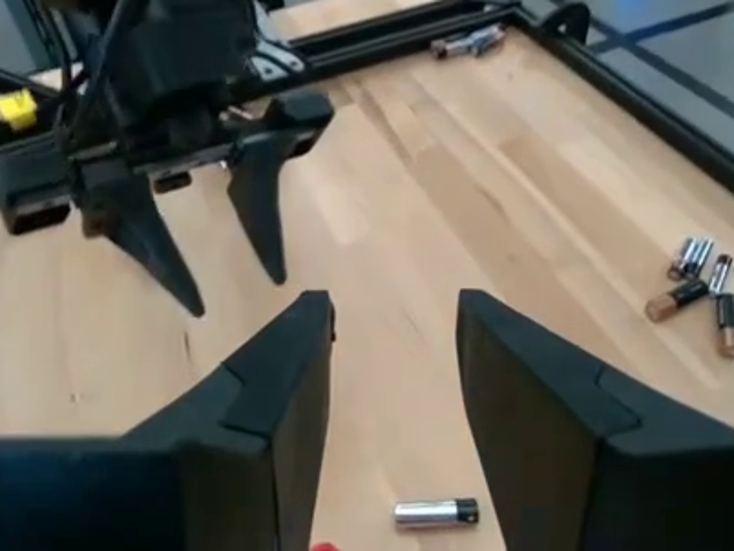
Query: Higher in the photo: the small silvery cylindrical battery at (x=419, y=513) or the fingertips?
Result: the fingertips
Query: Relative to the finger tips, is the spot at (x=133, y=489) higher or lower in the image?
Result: lower
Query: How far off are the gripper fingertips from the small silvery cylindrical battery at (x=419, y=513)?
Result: 28.9cm
